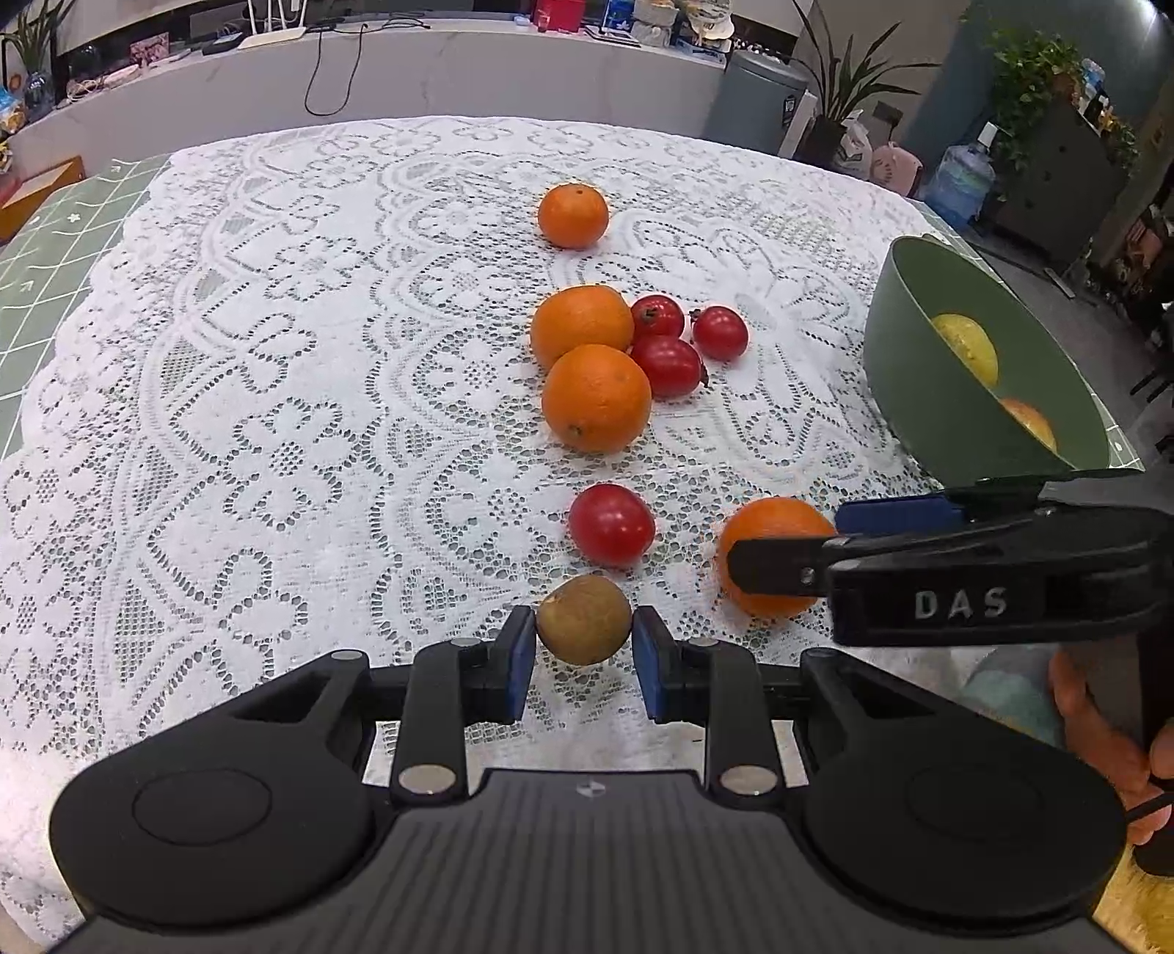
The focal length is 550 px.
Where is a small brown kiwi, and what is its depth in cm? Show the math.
Position in the image: (584, 618)
Opposite edges: (550, 653), (620, 589)
Span in pixels = sqrt((620 - 550)^2 + (653 - 589)^2) = 95 px
Actual span: about 2.6 cm
Distance from the camera = focal length * actual span / span in pixels = 550 * 2.6 / 95 = 15.1 cm
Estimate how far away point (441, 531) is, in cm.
20.4
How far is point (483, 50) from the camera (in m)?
1.160
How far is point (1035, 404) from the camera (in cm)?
31.0
